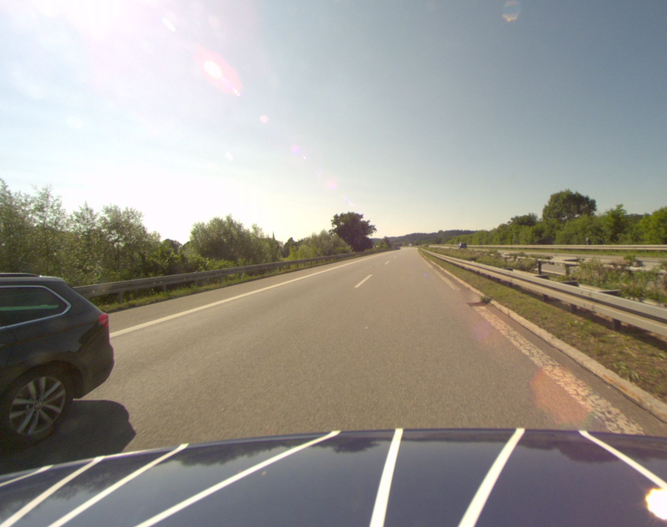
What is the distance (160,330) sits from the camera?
8741 millimetres

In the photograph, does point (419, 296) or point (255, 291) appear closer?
point (419, 296)

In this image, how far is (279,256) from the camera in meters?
39.4

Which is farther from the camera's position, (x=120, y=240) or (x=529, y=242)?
(x=529, y=242)

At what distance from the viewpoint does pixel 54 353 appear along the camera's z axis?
12.2 feet

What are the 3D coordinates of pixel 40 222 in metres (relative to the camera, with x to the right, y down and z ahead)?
(-11.65, -1.74, 17.27)

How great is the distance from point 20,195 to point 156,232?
30.1 feet

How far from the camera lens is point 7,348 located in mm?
3412

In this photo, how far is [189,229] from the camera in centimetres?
3123

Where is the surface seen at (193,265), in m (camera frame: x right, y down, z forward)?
(-7.00, 0.05, 20.69)

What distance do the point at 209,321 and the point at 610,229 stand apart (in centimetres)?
3860

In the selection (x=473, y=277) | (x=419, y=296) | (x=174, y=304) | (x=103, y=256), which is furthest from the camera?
(x=103, y=256)

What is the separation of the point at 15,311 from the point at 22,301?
0.38 ft

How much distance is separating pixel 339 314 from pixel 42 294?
5966 mm

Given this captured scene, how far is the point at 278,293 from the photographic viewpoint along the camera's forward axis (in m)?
14.3

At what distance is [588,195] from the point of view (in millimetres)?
63027

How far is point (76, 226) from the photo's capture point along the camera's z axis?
20388mm

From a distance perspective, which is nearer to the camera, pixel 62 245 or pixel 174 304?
pixel 174 304

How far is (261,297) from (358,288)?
3647 millimetres

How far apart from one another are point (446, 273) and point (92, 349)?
1717cm

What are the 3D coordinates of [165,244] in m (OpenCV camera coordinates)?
(-10.13, -1.29, 25.07)

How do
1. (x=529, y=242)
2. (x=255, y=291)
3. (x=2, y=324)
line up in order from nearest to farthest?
(x=2, y=324), (x=255, y=291), (x=529, y=242)

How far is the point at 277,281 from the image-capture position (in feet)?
64.8
